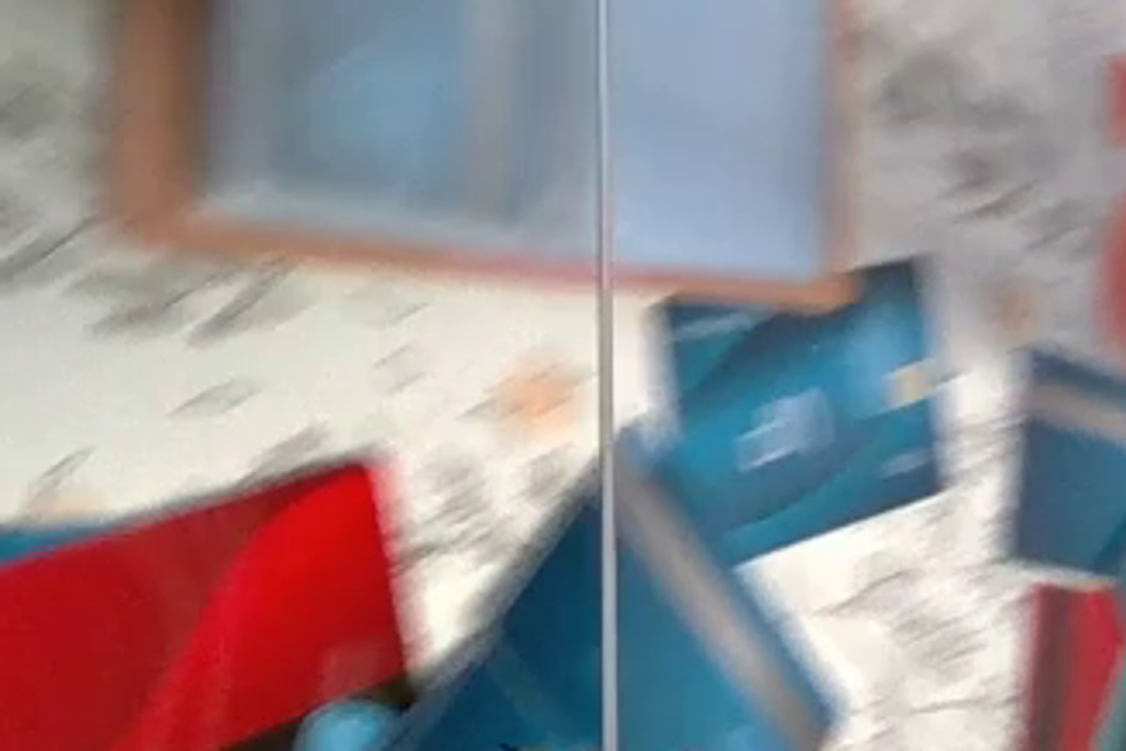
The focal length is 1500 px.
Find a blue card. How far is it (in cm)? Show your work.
Position in the image: (807, 449)
Endpoints: (784, 313), (822, 530)
Apparent size = sqrt((822 - 784)**2 + (530 - 313)**2) = 220 px
Real size ~ 4.6 cm
Distance = focal length * real size / apparent size = 1500 * 4.6 / 220 = 31.4 cm
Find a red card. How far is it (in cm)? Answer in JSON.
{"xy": [87, 683], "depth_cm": 20.9}
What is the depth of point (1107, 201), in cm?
38.9
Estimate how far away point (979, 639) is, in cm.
34.5
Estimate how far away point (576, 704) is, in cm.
26.3
